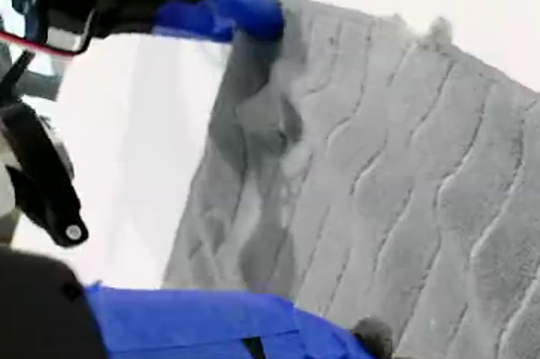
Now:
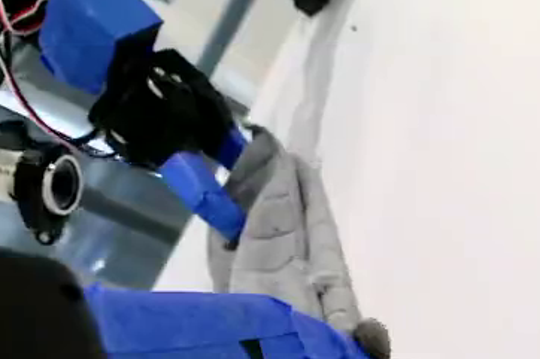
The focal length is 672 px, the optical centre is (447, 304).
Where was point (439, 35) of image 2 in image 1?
out of view
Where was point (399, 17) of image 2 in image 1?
out of view
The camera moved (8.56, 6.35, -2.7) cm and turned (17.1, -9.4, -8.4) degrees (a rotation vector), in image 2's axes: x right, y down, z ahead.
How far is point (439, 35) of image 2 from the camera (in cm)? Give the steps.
Same point in image 1: out of view, so can't triangulate
Depth ≈ 32.3 cm
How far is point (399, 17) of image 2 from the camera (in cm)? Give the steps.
Same point in image 1: out of view, so can't triangulate
Depth ≈ 38.0 cm
